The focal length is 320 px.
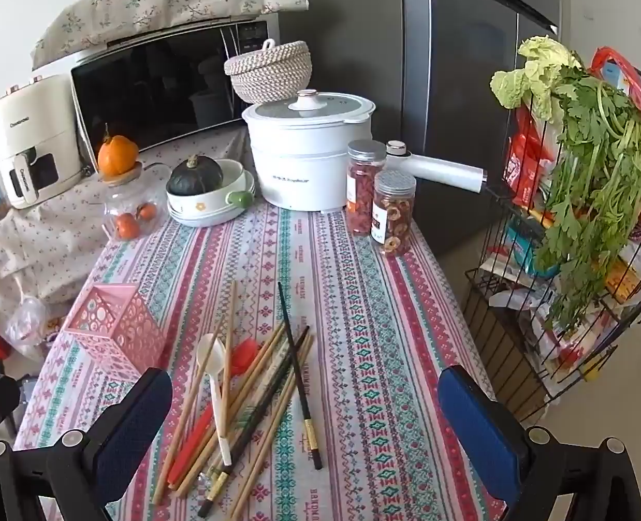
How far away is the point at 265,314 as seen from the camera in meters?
0.402

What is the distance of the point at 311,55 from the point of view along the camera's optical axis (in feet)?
2.560

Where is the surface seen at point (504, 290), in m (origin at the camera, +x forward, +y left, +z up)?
(0.498, -0.327, -0.049)

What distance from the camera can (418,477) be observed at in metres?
0.230

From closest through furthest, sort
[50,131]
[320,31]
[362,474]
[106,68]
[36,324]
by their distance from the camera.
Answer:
[362,474] → [106,68] → [50,131] → [36,324] → [320,31]

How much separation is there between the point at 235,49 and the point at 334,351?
25.06 inches

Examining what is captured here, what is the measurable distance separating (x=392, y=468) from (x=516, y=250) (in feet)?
1.216

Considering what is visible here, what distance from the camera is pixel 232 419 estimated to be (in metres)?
0.284

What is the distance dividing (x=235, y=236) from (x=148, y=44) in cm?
45.6

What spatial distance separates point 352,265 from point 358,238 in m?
0.066

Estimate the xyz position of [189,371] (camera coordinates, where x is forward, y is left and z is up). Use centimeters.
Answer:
(33.2, 15.2, -12.7)

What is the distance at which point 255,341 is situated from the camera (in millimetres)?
361

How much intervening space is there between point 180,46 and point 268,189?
15.06 inches

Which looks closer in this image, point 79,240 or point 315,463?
point 315,463

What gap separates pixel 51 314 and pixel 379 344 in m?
0.773

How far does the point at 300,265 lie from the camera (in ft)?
1.534

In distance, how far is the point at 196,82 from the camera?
58.5 cm

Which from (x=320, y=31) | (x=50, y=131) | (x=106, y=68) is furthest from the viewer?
(x=320, y=31)

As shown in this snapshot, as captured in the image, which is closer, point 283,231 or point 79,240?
point 283,231

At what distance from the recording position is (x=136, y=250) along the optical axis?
0.510 metres

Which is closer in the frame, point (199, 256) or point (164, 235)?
point (199, 256)

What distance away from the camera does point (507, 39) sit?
0.585m

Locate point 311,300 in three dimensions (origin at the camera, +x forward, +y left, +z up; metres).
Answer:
(0.417, 0.012, -0.053)
